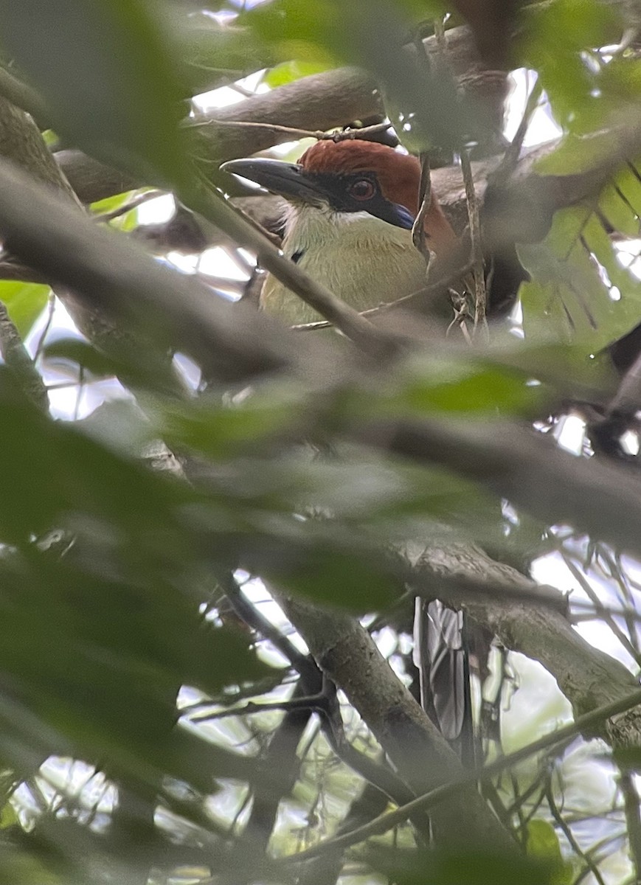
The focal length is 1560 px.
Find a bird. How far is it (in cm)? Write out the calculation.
Position in the image: (371, 271)
Opposite edges: (327, 139), (464, 762)
Size in pixels = √((464 - 327)² + (762 - 139)²) = 638 px
Physical size ≈ 22.5 cm
Depth = focal length × physical size / size in pixels = 1560 × 22.5 / 638 = 55.0 cm
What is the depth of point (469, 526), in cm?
24.9
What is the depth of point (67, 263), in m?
0.24
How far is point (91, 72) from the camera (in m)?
0.23
